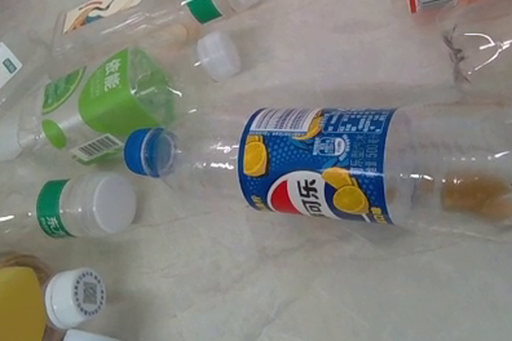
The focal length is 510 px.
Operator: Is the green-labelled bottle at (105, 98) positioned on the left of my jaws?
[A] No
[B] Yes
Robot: [B] Yes
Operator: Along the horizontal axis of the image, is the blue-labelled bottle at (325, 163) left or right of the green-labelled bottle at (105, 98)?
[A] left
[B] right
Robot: [B] right
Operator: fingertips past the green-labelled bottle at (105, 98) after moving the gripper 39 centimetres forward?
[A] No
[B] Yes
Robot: [B] Yes
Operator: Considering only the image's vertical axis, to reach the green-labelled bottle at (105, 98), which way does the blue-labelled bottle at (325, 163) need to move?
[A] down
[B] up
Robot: [B] up
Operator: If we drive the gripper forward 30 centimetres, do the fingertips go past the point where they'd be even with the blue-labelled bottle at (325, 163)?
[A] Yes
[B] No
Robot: [A] Yes
